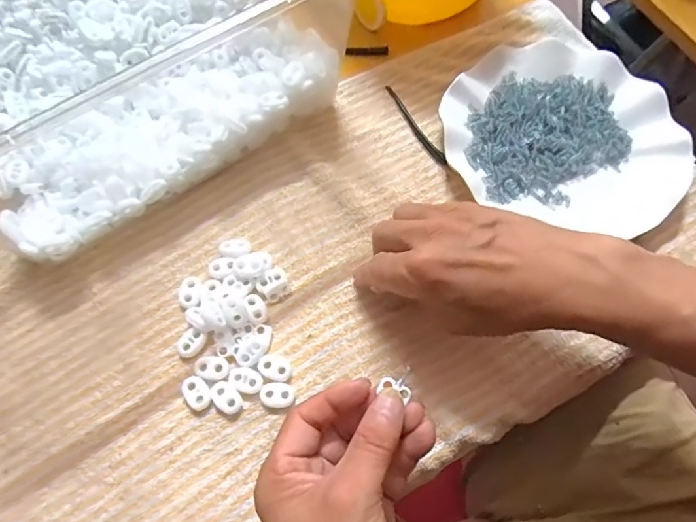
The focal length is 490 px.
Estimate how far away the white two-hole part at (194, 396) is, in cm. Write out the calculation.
Opposite edges: (188, 377), (204, 409)
Physical span ≈ 2.3 cm
Span in the image = √((204 - 188)² + (409 - 377)²) = 36 px
Distance from the camera = focal length · physical span / span in the image = 490 · 2.3 / 36 = 31.3 cm
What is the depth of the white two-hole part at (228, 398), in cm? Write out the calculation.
Opposite edges: (215, 383), (237, 412)
Physical span ≈ 2.4 cm
Span in the image = √((237 - 215)² + (412 - 383)²) = 36 px
Distance from the camera = focal length · physical span / span in the image = 490 · 2.4 / 36 = 32.7 cm
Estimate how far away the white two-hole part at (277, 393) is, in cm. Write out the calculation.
Opposite edges: (259, 395), (294, 395)
Physical span ≈ 2.3 cm
Span in the image = 294 - 259 = 35 px
Distance from the camera = focal length · physical span / span in the image = 490 · 2.3 / 35 = 32.2 cm
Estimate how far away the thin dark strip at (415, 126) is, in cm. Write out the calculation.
Opposite edges: (385, 88), (447, 165)
Physical span ≈ 8.2 cm
Span in the image = √((447 - 385)² + (165 - 88)²) = 99 px
Distance from the camera = focal length · physical span / span in the image = 490 · 8.2 / 99 = 40.6 cm
